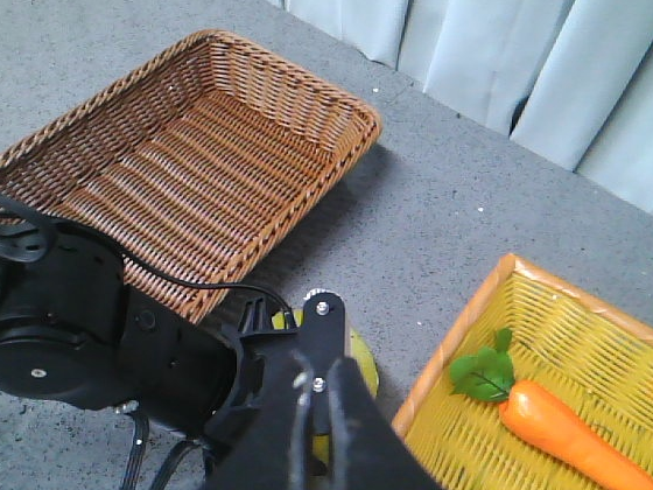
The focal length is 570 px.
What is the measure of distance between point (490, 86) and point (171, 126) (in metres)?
0.335

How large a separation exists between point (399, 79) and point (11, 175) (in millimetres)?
433

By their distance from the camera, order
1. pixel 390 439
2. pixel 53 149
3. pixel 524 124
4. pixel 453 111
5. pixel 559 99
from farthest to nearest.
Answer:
pixel 453 111 > pixel 524 124 > pixel 559 99 > pixel 53 149 > pixel 390 439

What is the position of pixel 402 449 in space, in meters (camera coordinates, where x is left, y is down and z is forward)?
(-0.011, 0.028, 0.080)

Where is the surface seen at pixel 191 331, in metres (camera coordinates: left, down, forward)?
(0.068, 0.044, 0.288)

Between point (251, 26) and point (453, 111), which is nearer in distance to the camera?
point (453, 111)

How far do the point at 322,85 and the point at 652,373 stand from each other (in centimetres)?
37.8

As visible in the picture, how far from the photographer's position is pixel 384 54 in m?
0.688

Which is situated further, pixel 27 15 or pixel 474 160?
pixel 27 15

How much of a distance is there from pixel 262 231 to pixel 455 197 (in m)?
0.223

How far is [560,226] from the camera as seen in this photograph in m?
0.575

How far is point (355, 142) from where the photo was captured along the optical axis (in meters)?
0.531

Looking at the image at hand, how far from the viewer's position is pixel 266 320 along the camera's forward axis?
355 mm

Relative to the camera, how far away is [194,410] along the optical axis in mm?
285

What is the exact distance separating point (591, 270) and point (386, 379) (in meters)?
0.233

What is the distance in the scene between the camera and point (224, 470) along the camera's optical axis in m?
0.075

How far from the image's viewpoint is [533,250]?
21.87 inches

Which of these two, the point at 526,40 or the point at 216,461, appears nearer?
the point at 216,461

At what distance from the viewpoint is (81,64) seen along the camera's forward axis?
2.167ft

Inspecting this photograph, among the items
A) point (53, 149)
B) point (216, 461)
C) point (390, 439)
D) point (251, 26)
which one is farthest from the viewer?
point (251, 26)

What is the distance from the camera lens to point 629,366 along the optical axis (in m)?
0.443

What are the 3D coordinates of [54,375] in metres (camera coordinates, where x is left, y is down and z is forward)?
(0.112, 0.053, 0.235)

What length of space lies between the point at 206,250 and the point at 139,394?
25.9cm
